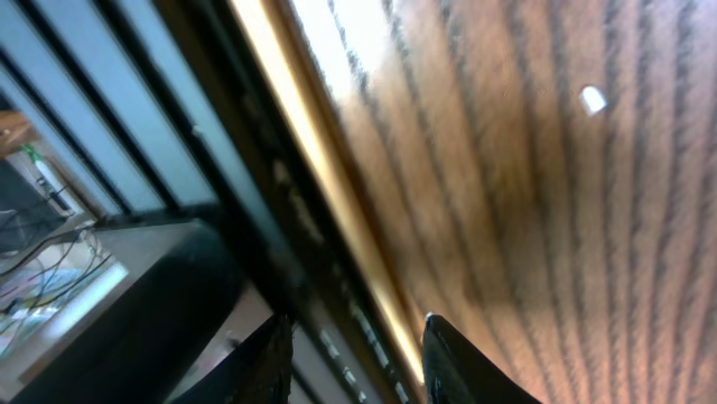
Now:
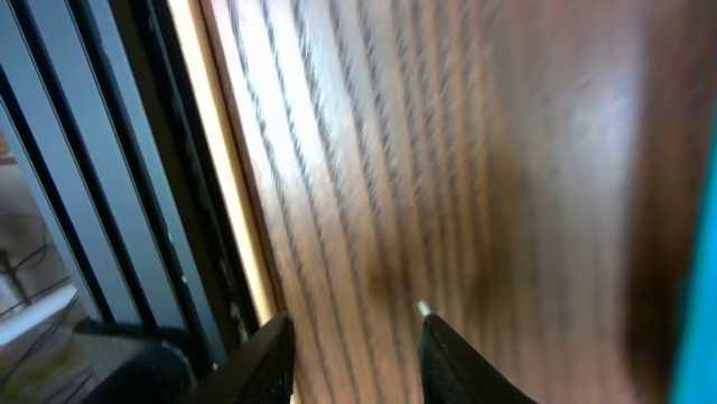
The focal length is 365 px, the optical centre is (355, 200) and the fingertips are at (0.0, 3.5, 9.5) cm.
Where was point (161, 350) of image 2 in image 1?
[194, 234]
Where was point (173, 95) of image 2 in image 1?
out of view
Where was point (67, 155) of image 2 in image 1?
out of view
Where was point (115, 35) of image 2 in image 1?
out of view
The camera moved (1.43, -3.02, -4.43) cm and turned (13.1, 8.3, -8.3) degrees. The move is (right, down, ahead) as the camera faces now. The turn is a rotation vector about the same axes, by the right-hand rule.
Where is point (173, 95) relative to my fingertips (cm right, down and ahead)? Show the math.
In image 1: out of view, so can't triangulate
Estimated depth ≈ 10.4 cm
Right of the camera = (x - centre x) × depth / focal length = (173 - 355) × 10.4 / 365 = -5.2 cm
Down from the camera = (y - centre y) × depth / focal length = (95 - 200) × 10.4 / 365 = -3.0 cm
Offset = (right, down, depth) - fingertips = (-5.2, -3.0, 10.4) - (0.0, 3.5, 9.5) = (-5.2, -6.5, 0.9) cm
Would closing now pinch that exact spot? no
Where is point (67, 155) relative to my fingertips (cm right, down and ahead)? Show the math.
In image 1: out of view, so can't triangulate
Estimated depth ≈ 10.8 cm
Right of the camera = (x - centre x) × depth / focal length = (67 - 355) × 10.8 / 365 = -8.5 cm
Down from the camera = (y - centre y) × depth / focal length = (155 - 200) × 10.8 / 365 = -1.3 cm
Offset = (right, down, depth) - fingertips = (-8.5, -1.3, 10.8) - (0.0, 3.5, 9.5) = (-8.5, -4.8, 1.3) cm
Would closing now pinch that exact spot? no
